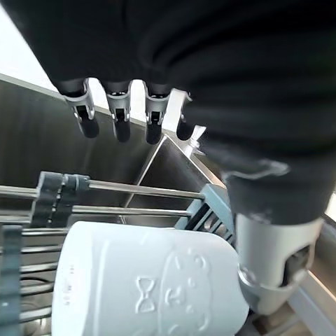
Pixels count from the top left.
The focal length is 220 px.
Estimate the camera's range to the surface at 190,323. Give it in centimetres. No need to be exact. Somewhere near 11cm.
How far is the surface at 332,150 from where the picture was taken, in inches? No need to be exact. Roughly 2in.
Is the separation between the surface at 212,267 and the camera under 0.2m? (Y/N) Y
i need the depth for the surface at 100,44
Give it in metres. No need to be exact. 0.06m.
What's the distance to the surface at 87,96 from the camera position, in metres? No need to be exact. About 0.14m from the camera.
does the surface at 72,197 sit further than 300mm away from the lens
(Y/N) N
